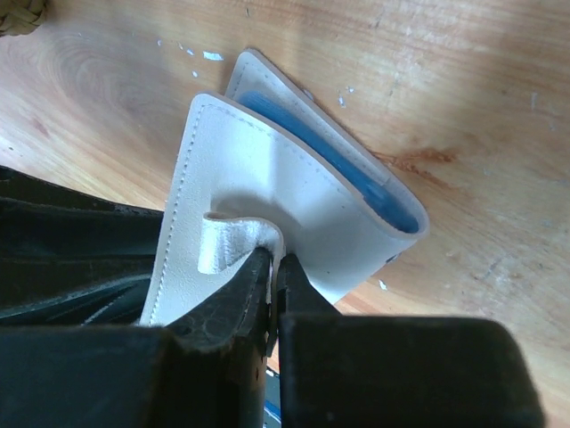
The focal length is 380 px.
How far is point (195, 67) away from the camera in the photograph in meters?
0.134

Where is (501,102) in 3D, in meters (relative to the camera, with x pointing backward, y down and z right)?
(-0.082, -0.024, 0.047)

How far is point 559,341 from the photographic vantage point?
0.109 meters

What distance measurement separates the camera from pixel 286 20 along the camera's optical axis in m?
0.102

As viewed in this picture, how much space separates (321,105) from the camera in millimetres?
111

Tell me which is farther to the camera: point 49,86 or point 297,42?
point 49,86

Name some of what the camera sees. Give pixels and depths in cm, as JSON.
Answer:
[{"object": "table", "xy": [541, 134], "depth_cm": 8.1}]

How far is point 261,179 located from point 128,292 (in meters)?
0.069

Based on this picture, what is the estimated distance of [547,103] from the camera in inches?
3.02

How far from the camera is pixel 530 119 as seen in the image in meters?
0.080

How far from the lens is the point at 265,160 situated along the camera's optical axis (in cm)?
11.9

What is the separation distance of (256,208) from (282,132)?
2.9 cm

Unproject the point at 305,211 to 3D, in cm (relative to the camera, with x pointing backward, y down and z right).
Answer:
(-12.1, -0.1, 0.7)

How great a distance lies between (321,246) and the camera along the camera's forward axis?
12.5 cm

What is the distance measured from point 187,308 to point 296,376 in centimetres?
12.3

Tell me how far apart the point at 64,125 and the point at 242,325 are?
0.216 meters

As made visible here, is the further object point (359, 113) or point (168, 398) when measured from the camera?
point (359, 113)

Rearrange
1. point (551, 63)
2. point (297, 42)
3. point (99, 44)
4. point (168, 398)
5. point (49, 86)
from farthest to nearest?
1. point (49, 86)
2. point (99, 44)
3. point (297, 42)
4. point (551, 63)
5. point (168, 398)
